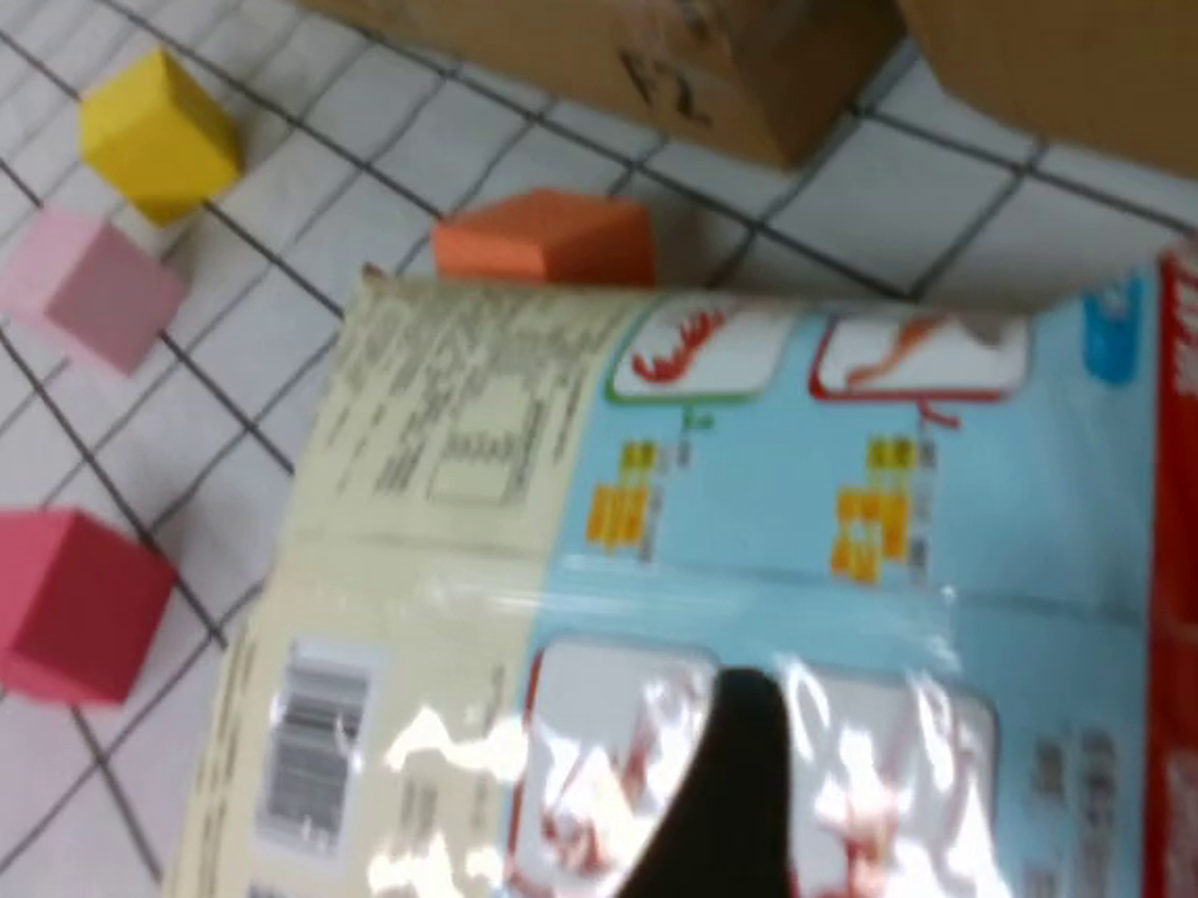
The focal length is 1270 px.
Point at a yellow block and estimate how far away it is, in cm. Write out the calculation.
Position in the image: (162, 128)
Endpoints: (103, 84), (214, 195)
Span in pixels = sqrt((214 - 103)**2 + (195 - 84)**2) = 157 px
Physical span ~ 5.1 cm
Distance from the camera = focal length * physical span / span in pixels = 1270 * 5.1 / 157 = 41.3 cm
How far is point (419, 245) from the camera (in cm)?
33.9
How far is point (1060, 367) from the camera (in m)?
0.171
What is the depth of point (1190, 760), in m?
0.149
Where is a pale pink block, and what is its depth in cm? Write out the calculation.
Position in the image: (89, 292)
Endpoints: (61, 337), (119, 230)
Span in pixels = sqrt((119 - 61)**2 + (337 - 230)**2) = 122 px
Physical span ~ 3.4 cm
Distance from the camera = focal length * physical span / span in pixels = 1270 * 3.4 / 122 = 35.4 cm
